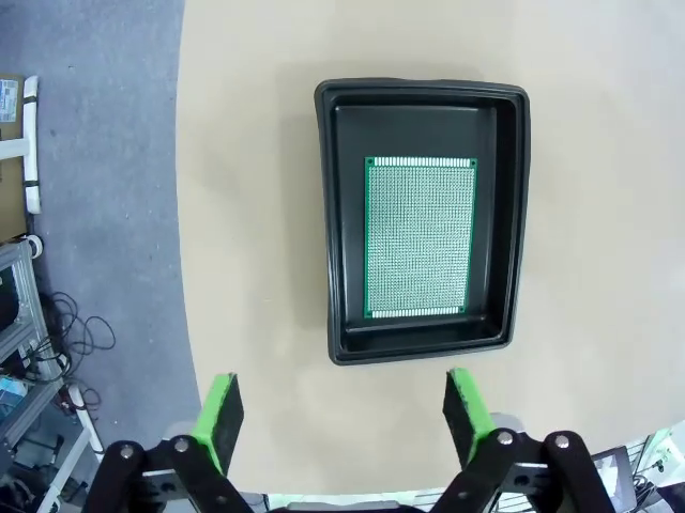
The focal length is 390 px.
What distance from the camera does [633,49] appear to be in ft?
0.748

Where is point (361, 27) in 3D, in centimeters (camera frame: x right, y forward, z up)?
(1.2, 22.1, 15.4)

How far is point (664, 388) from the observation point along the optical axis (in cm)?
36.0

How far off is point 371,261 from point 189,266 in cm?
13.3

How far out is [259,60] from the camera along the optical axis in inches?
8.84

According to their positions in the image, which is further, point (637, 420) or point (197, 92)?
point (637, 420)

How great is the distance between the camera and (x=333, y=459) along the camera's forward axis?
34.0 centimetres

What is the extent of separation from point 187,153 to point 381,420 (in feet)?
0.893

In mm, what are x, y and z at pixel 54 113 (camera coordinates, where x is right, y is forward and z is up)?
(-961, 958, 492)

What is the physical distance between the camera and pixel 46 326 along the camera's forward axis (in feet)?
3.789

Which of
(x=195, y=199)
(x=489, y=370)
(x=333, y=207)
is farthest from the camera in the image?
(x=489, y=370)

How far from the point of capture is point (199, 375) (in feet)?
0.983

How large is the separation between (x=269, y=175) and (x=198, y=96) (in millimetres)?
74

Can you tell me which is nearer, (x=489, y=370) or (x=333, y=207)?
(x=333, y=207)

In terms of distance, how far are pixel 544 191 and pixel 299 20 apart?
0.217 meters

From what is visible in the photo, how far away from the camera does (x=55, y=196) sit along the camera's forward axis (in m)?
1.051

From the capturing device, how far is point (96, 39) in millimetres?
896

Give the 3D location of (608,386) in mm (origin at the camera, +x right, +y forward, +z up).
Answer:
(297, 342, -140)

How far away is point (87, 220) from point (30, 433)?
1400 millimetres

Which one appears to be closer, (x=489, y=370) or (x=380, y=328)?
(x=380, y=328)

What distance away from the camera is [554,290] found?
0.967ft

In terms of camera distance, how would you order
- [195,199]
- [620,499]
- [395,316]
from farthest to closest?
[620,499] > [395,316] > [195,199]

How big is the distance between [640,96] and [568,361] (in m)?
0.259
